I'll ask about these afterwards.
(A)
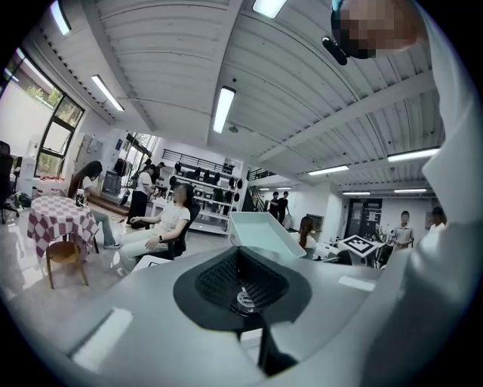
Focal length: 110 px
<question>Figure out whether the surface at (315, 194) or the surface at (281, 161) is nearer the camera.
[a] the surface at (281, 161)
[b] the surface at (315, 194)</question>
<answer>a</answer>
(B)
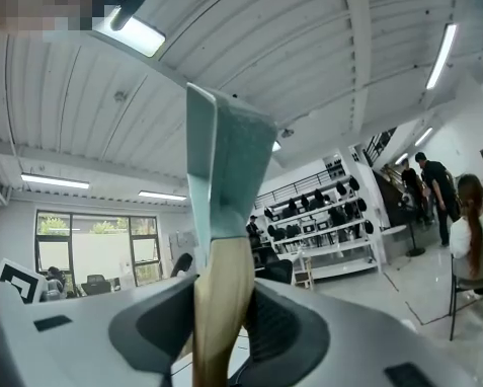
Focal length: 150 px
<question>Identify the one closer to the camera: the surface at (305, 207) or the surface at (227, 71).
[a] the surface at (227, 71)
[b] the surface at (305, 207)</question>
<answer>a</answer>
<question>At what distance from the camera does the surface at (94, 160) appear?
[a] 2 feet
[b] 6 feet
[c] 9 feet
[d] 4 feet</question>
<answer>b</answer>
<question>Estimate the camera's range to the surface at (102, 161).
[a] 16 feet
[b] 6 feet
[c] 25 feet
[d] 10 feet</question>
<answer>b</answer>
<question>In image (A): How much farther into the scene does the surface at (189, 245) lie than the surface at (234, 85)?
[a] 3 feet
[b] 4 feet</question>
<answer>a</answer>
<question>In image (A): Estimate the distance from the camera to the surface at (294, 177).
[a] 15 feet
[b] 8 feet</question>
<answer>a</answer>
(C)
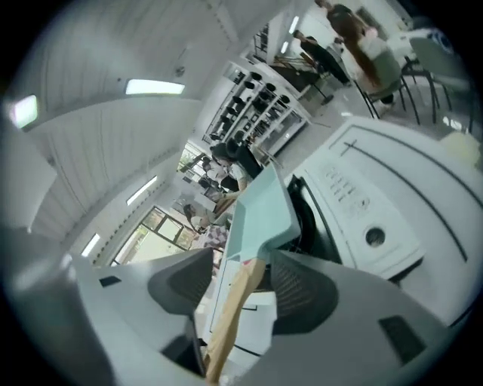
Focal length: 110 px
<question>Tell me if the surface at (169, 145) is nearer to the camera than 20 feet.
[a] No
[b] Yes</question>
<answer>b</answer>
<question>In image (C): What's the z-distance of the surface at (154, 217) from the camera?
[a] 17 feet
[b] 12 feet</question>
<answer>b</answer>
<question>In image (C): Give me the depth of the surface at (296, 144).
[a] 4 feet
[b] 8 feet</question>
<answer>b</answer>
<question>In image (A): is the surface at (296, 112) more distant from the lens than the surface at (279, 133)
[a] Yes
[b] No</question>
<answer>b</answer>
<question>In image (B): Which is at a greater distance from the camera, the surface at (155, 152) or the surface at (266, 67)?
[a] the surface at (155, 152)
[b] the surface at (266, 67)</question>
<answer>a</answer>
